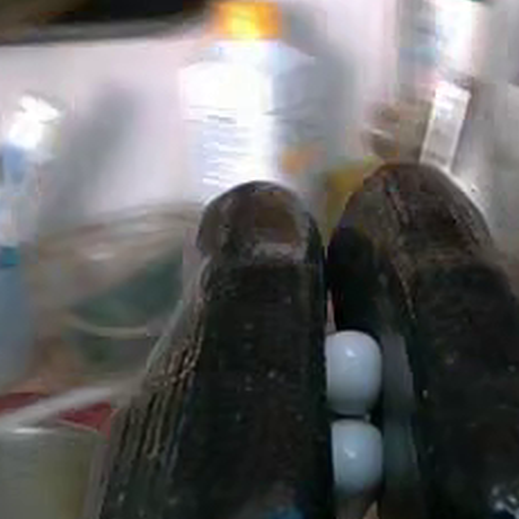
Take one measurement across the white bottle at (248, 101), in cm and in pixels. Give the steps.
True span ≈ 9.6 cm
Edge pixels: (181, 101), (323, 101)
Span in the image = 323 - 181 = 142 px
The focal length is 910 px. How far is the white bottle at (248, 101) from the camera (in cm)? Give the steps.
Distance = focal length · true span / span in the image = 910 · 9.6 / 142 = 61.5 cm
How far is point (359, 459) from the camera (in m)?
0.074
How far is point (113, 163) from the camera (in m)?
0.643
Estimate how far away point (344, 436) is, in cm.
7.6
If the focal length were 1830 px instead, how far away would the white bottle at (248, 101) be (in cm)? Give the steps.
Distance = focal length · true span / span in the image = 1830 · 9.6 / 142 = 123.7 cm
